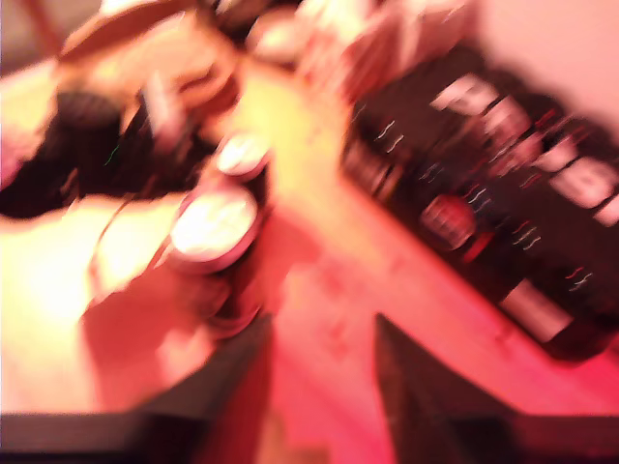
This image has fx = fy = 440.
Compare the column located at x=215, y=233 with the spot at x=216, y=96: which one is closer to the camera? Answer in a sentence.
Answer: The column located at x=215, y=233 and the spot at x=216, y=96 differ in depth, and the closer of them is the column located at x=215, y=233.
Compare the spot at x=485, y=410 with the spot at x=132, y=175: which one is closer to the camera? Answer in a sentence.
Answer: The spot at x=485, y=410 and the spot at x=132, y=175 differ in depth, and the closer of them is the spot at x=485, y=410.
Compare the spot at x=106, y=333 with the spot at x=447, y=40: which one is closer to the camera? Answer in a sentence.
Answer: The spot at x=106, y=333 and the spot at x=447, y=40 differ in depth, and the closer of them is the spot at x=106, y=333.
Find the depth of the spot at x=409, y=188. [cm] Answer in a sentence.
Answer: The image puts the spot at x=409, y=188 at a depth of 52.8cm.
